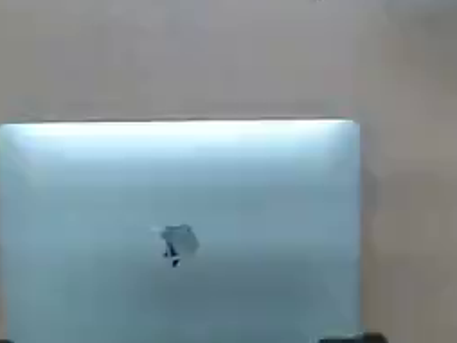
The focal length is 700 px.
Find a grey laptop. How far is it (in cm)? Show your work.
Location: (166, 241)
Edge pixels: (0, 245), (358, 239)
Span in pixels = √((358 − 0)² + (245 − 239)²) = 358 px
Real span ≈ 30.5 cm
Depth = focal length × real span / span in pixels = 700 × 30.5 / 358 = 59.6 cm
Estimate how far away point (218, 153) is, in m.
0.58
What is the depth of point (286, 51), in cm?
58.2
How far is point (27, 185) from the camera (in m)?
0.59
